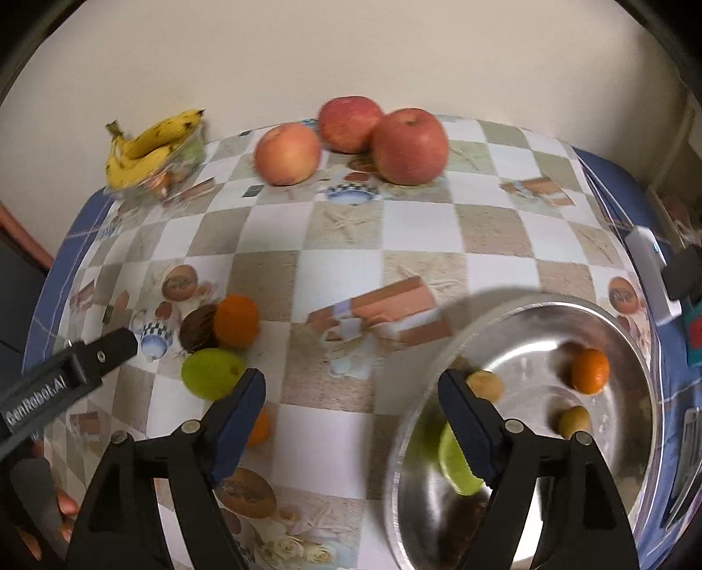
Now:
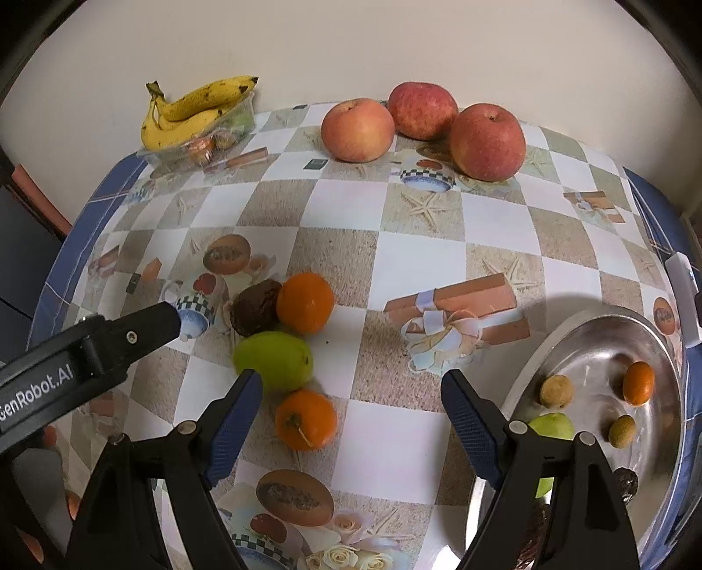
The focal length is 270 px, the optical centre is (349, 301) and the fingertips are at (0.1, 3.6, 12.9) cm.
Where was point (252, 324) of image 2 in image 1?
[194, 343]
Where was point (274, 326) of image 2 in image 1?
[213, 344]
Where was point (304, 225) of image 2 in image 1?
[239, 251]
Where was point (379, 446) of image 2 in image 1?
[308, 444]
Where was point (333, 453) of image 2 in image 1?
[270, 452]
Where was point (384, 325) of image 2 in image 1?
[306, 336]
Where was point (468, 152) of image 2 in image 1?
[387, 160]
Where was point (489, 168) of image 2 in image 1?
[409, 172]
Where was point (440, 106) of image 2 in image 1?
[365, 118]
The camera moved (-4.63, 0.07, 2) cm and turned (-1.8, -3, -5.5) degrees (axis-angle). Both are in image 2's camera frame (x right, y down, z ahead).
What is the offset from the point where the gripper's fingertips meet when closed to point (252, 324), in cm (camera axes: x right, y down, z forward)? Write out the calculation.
Match in image 1: (194, 343)
Lens distortion: too large to triangulate
Depth by eye ≈ 16.3 cm
Right of the camera ≈ -6.2 cm
Down from the camera ≈ 1.5 cm
From the fingertips = (right, down, depth) − fingertips = (-6.2, 1.5, 16.3) − (0.1, 3.6, 12.9) = (-6.3, -2.1, 3.4) cm
Between the fingers? no
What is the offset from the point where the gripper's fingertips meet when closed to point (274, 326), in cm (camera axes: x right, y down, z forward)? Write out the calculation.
Match in image 1: (213, 344)
Lens distortion: too large to triangulate
Depth by eye ≈ 16.7 cm
Right of the camera ≈ -4.8 cm
Down from the camera ≈ 1.6 cm
From the fingertips = (right, down, depth) − fingertips = (-4.8, 1.6, 16.7) − (0.1, 3.6, 12.9) = (-4.9, -2.0, 3.8) cm
Between the fingers? no
